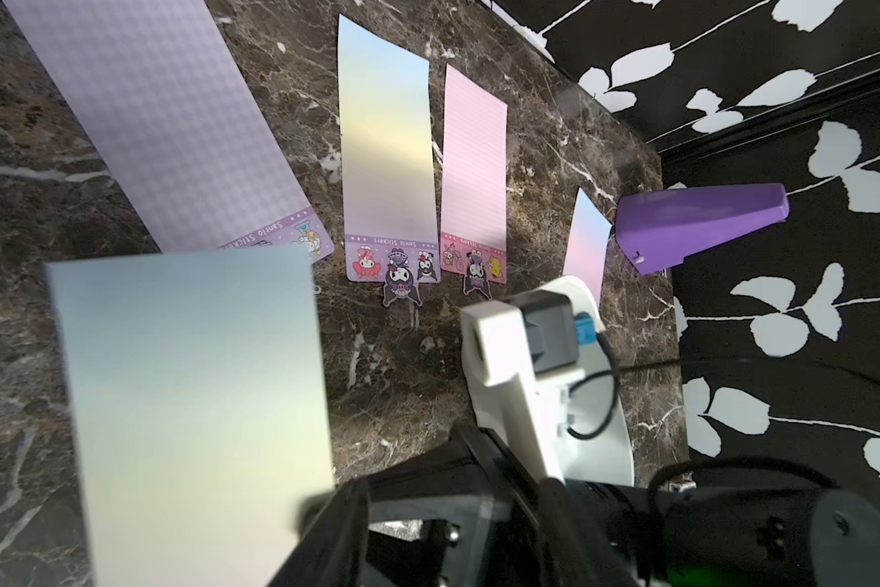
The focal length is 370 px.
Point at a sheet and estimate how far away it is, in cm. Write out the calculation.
Pixel: (119, 27)
Opposite edges: (96, 147), (234, 62)
Size in pixels = √((234 − 96)² + (147 − 62)²) = 162 px
Physical size ≈ 9.7 cm
Distance = focal length × physical size ÷ size in pixels = 370 × 9.7 ÷ 162 = 22.2 cm
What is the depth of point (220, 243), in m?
0.232
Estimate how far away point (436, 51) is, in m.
0.380
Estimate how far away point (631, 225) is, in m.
0.576
